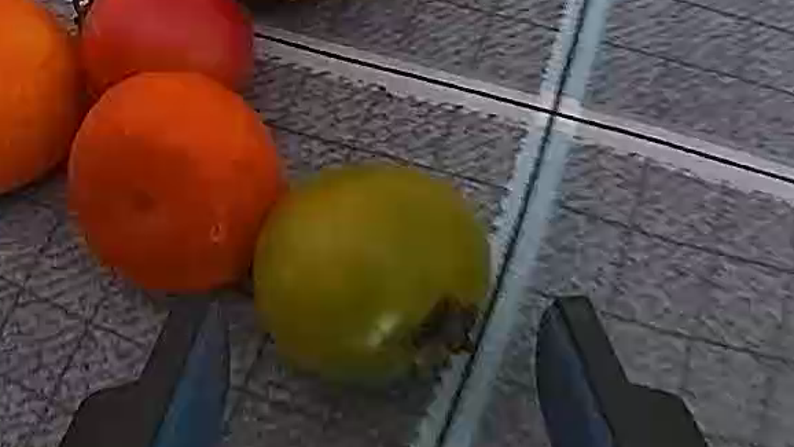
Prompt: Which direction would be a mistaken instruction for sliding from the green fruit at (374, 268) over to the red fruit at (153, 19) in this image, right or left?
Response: right

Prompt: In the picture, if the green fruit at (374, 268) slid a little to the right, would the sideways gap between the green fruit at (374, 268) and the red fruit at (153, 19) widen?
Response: yes

